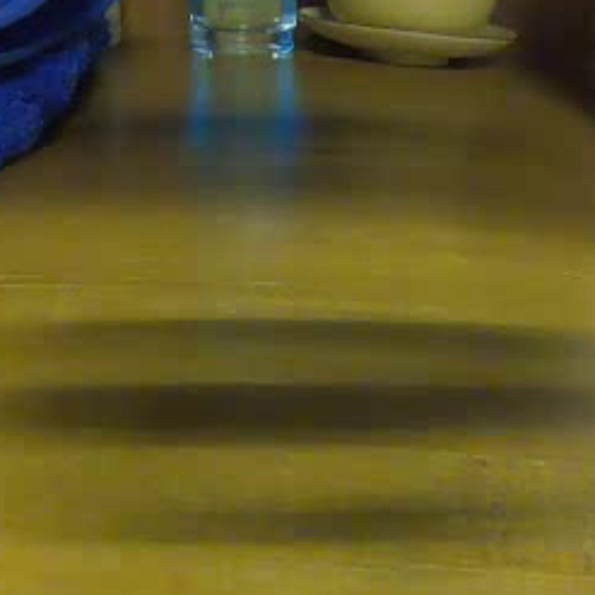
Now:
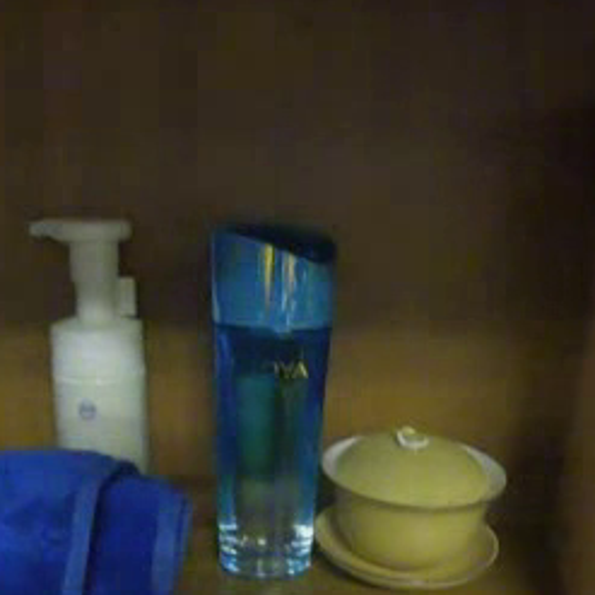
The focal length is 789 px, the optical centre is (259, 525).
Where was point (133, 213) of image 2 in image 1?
out of view
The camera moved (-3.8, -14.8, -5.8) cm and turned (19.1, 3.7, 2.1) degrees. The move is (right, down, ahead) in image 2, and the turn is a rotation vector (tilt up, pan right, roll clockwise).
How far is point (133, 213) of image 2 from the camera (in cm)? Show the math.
In image 1: out of view, so can't triangulate
Estimated depth ~ 36.8 cm
